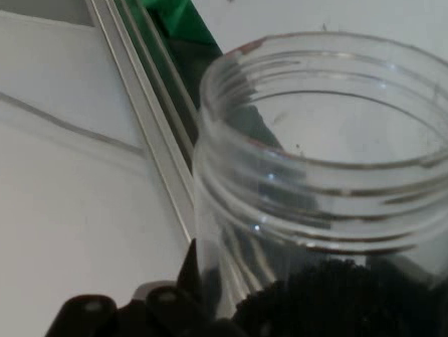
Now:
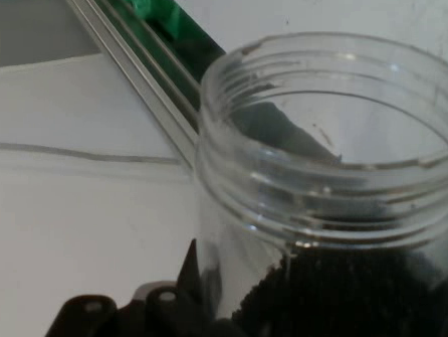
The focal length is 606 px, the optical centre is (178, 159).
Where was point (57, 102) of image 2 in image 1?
[38, 60]
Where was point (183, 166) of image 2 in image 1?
[145, 158]
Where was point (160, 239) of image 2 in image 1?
[105, 222]
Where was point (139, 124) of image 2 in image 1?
[112, 105]
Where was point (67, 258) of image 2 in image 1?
[9, 213]
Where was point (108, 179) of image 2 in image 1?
[69, 149]
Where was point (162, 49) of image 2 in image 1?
[156, 41]
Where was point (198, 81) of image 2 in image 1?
[183, 80]
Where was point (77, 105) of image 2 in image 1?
[57, 69]
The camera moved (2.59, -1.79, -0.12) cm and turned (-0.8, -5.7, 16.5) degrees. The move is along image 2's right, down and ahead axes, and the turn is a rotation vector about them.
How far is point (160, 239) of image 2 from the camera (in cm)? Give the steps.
Same point in image 1: (105, 222)
Lens distortion: small
Corrected for the turn = (105, 222) rotated by (0.8, 5.7, -16.5) degrees = (184, 223)
Parallax in x = 184 - 160 = 24 px
Pixels from centre = 184 - 178 = 6 px
Depth = (focal length * move right - pixels from centre * move ahead) / parallax = (606 * 2.59 - 6 * (-0.12)) / 24 = (1569.54 - (-0.72)) / 24 = 1570.26 / 24 = 65.4 cm
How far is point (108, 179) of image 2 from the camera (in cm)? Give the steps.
Same point in image 1: (69, 149)
Lens distortion: small
Corrected for the turn = (69, 149) rotated by (0.8, 5.7, -16.5) degrees = (130, 163)
Parallax in x = 130 - 108 = 22 px
Pixels from centre = 130 - 178 = -48 px
Depth = (focal length * move right - pixels from centre * move ahead) / parallax = (606 * 2.59 - (-48) * (-0.12)) / 22 = (1569.54 - 5.76) / 22 = 1563.78 / 22 = 71.1 cm
